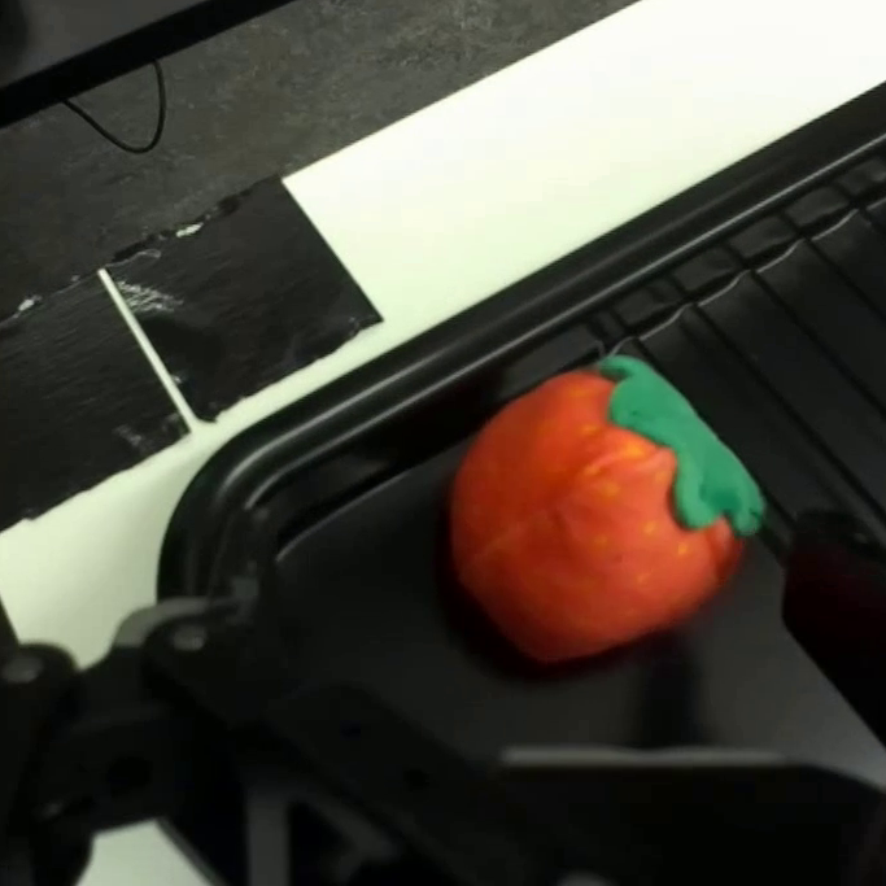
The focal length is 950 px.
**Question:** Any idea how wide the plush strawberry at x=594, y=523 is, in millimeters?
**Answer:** 53

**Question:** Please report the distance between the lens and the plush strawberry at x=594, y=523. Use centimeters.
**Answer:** 15.9

